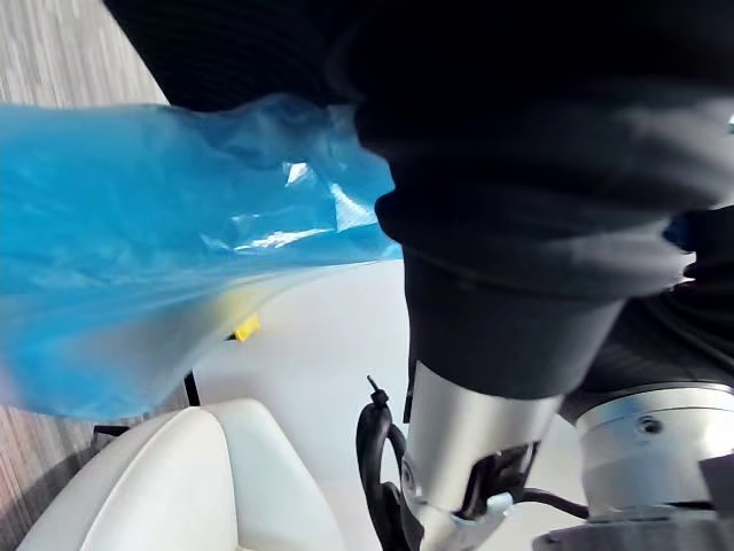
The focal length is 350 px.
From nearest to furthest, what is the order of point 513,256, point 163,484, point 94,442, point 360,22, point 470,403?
1. point 360,22
2. point 513,256
3. point 470,403
4. point 163,484
5. point 94,442

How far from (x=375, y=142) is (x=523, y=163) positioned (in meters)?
0.031

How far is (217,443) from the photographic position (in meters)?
0.846

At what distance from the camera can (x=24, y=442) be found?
749 millimetres

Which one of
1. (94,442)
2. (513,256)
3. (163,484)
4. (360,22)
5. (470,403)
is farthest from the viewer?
(94,442)

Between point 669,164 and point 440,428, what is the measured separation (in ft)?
0.517

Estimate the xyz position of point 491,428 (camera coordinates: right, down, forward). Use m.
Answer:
(0.059, 0.072, 0.175)

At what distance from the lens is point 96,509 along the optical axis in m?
0.597

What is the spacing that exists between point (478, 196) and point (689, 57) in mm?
43

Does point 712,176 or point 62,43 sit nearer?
point 712,176

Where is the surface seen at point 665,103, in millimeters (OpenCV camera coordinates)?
(55, -34, 64)

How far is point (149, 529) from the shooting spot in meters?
0.583

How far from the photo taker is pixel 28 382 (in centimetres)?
18.4

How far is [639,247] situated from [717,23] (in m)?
0.055

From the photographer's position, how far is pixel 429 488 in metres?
0.211

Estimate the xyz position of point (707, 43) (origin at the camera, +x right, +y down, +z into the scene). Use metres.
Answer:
(0.060, -0.044, 0.060)

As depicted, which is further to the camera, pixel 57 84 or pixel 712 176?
pixel 57 84

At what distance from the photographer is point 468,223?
0.268 feet

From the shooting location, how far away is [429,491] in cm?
21.2

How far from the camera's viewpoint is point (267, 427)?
1045 millimetres

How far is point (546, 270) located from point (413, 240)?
0.055 meters

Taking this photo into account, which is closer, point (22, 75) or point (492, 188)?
point (492, 188)

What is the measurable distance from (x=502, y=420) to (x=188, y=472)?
763 millimetres
